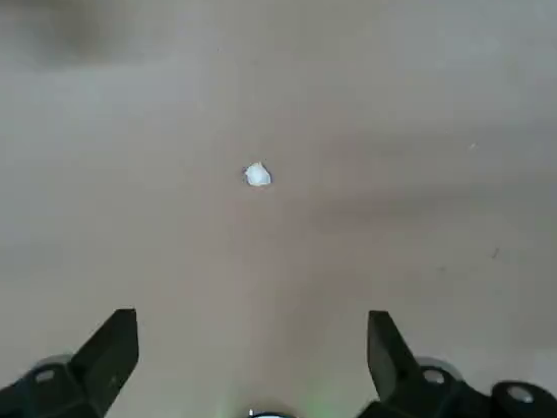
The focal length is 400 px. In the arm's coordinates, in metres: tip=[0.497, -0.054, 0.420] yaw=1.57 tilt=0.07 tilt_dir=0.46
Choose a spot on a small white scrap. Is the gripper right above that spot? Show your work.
Small white scrap: at (257, 177)
Where the gripper would land: (266, 169)
Offset right in the image ≈ -0.013 m
Offset up in the image ≈ -0.012 m
Image right, in the arm's axes = (cos(yaw), sin(yaw)) = (cos(1.57), sin(1.57)) = (0.001, 1.000)
Image up, in the arm's axes = (-sin(yaw), cos(yaw)) = (-1.000, 0.001)
Move = offset right × image right + offset up × image up = -0.013 × (0.001, 1.000) + (-0.012) × (-1.000, 0.001) = (0.012, -0.013) m
Target = tip + move = (0.497, -0.054) + (0.012, -0.013) = (0.509, -0.067) m
Length of the move = √(0.012² + (-0.013)²) = 0.018 m
Lined up (within 0.02 m)? 0.018 < 0.02, so yes
